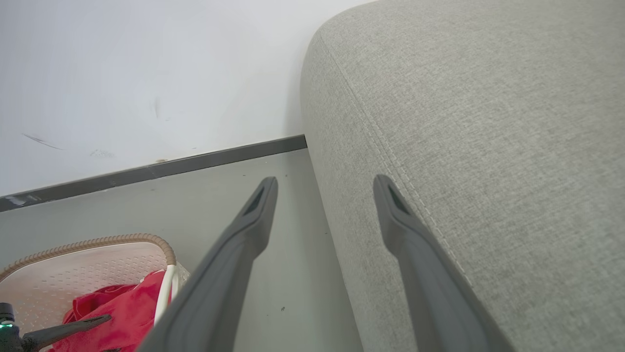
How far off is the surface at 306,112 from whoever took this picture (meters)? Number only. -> 0.333
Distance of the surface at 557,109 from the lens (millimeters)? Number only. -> 134
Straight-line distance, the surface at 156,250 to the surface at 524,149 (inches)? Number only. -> 16.3
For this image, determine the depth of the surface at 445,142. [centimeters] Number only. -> 14.5
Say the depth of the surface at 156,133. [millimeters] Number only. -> 489
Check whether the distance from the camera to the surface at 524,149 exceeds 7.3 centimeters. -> yes
